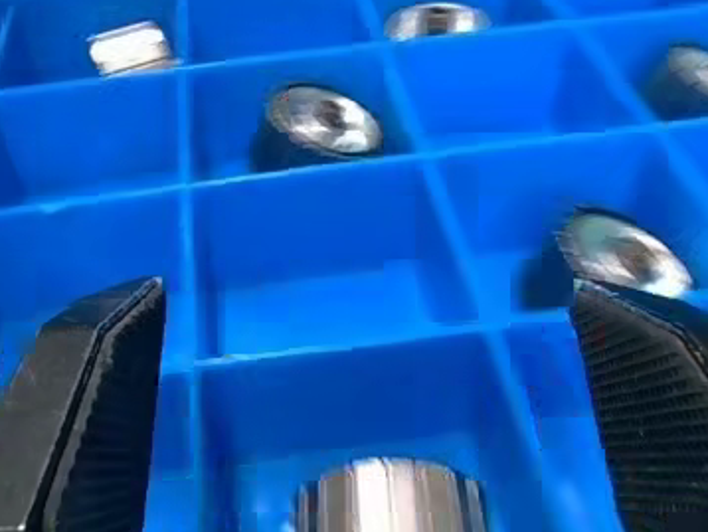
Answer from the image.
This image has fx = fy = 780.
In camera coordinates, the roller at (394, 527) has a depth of 4.9 in.
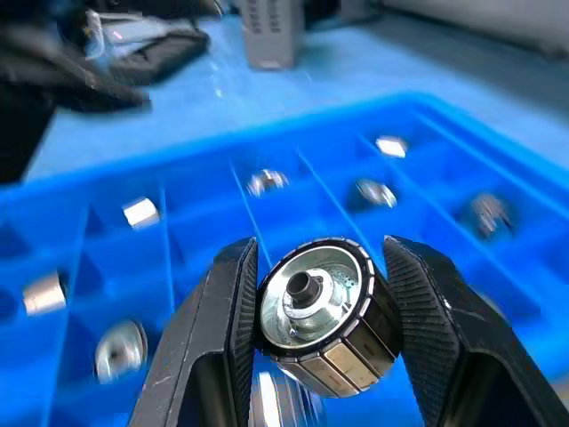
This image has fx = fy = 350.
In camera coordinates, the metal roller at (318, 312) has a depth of 3.0 in.
